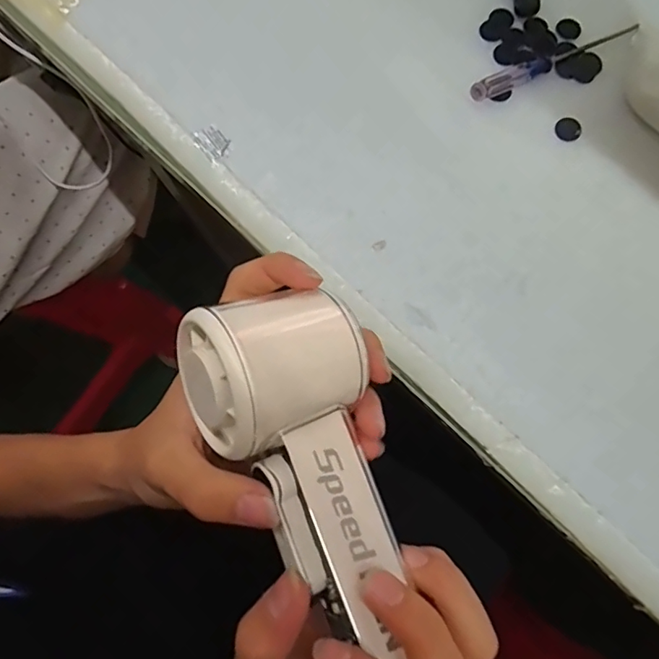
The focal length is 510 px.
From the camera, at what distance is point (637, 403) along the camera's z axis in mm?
267

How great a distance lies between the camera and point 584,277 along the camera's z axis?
0.284 metres

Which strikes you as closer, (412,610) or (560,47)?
(412,610)

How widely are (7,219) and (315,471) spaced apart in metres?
0.445

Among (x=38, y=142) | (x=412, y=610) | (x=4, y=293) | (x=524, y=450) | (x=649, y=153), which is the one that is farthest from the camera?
(x=4, y=293)

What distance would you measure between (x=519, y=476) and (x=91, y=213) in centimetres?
51.7

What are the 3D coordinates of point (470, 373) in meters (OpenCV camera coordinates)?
(0.075, 0.023, 0.272)

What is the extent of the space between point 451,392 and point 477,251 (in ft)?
0.272

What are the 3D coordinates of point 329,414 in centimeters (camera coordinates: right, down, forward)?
(0.0, 3.2, 19.3)

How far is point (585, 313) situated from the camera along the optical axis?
0.913 feet

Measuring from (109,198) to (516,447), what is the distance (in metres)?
0.510

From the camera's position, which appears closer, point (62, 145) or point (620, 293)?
point (620, 293)

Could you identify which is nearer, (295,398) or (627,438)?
(295,398)

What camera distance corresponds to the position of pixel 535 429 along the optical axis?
0.266 metres

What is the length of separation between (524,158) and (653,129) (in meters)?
0.079

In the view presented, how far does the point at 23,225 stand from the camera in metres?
0.483

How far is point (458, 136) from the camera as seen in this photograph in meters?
0.307

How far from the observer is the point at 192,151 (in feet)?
1.000

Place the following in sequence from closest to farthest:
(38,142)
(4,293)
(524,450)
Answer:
(524,450) < (38,142) < (4,293)

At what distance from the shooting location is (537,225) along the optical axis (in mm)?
292

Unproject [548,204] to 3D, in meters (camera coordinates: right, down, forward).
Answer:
(0.127, -0.073, 0.295)

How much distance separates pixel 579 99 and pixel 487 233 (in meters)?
0.104

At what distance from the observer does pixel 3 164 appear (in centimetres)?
45.7
